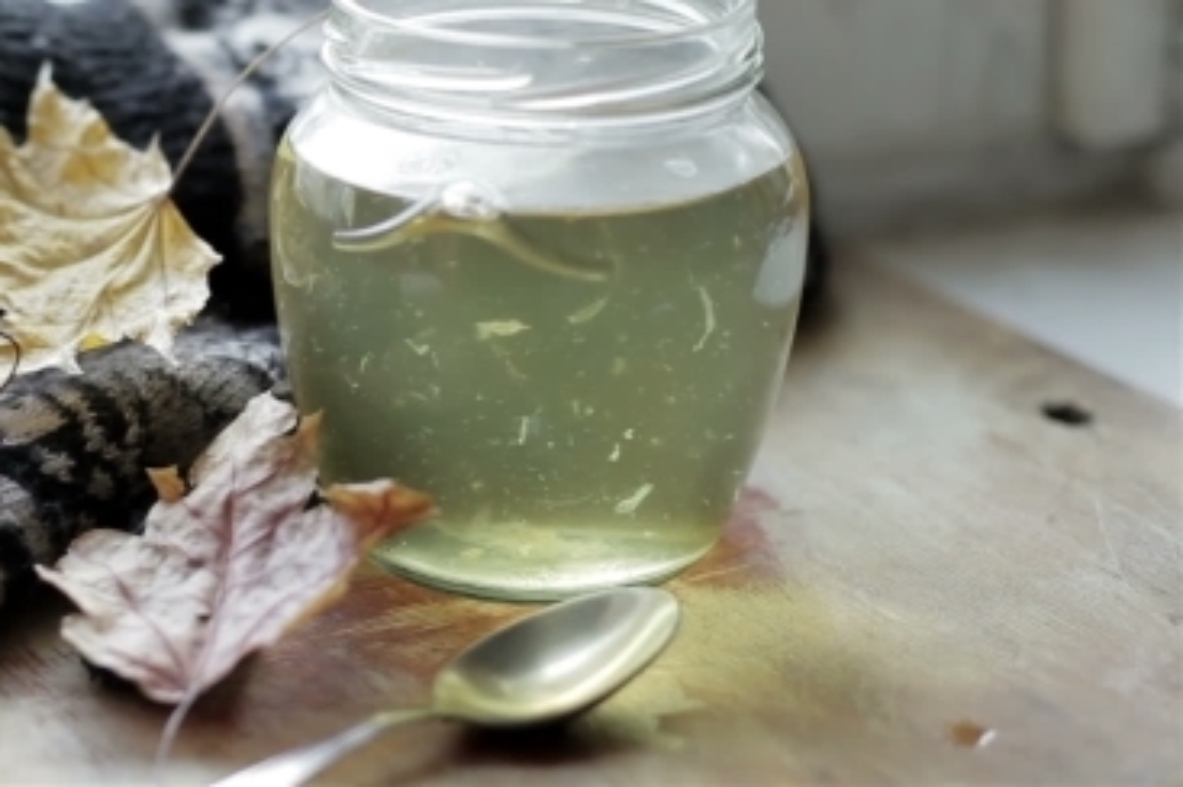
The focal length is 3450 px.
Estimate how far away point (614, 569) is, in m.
0.618
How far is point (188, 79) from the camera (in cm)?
69.5
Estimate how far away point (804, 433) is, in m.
0.704
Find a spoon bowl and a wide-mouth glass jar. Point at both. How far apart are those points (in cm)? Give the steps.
Spoon bowl: at (556, 659), depth ≈ 58.3 cm
Wide-mouth glass jar: at (543, 259), depth ≈ 58.7 cm
Offset in the image plane ≈ 6.7 cm
Depth offset = 58.7 - 58.3 = 0.4 cm
Distance = √(offset in the image plane² + depth offset²) = √(6.7² + 0.4²) = 6.7 cm
